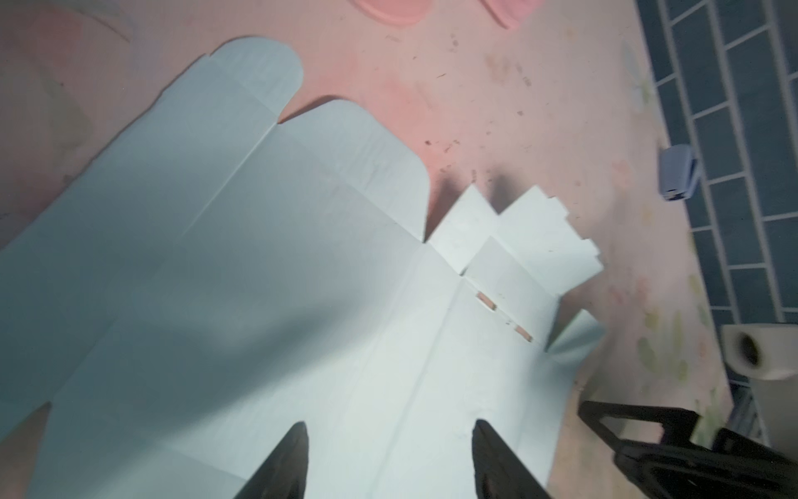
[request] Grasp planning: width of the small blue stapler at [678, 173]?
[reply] Roughly 2.2 inches
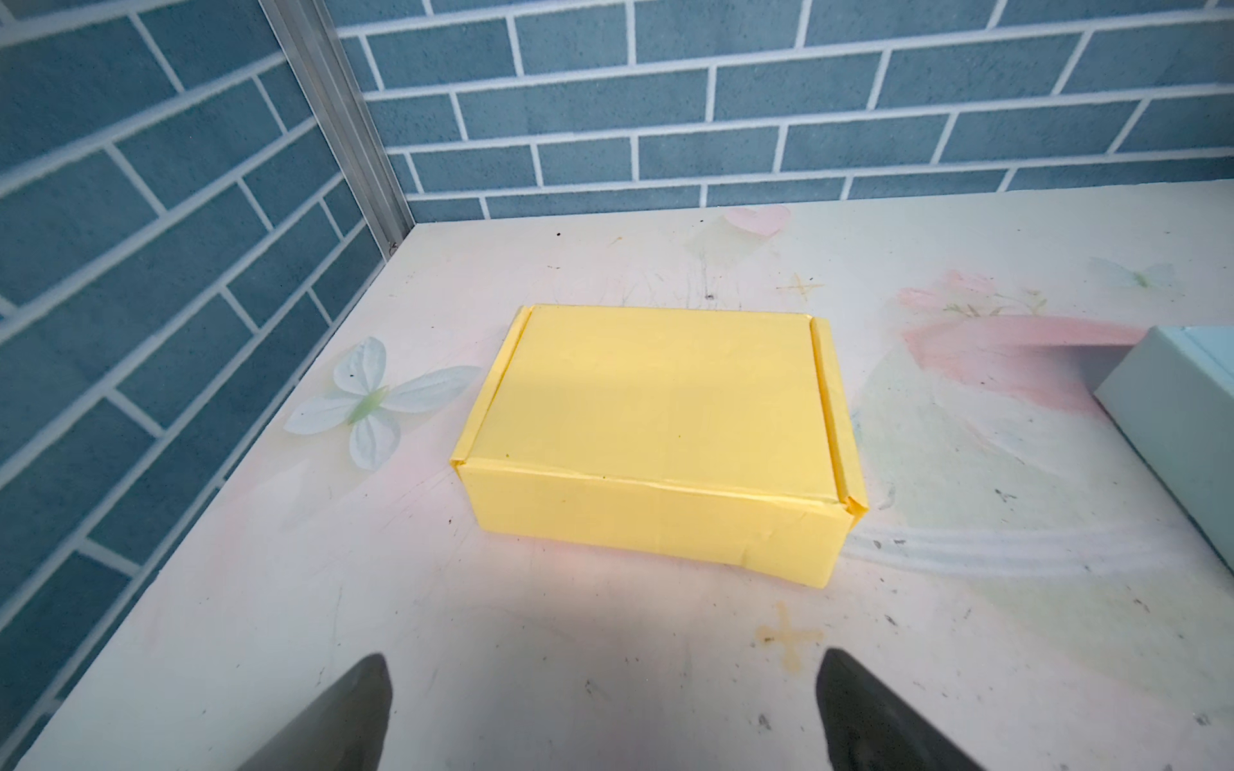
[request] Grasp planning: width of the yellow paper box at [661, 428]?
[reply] Roughly 4.4 inches
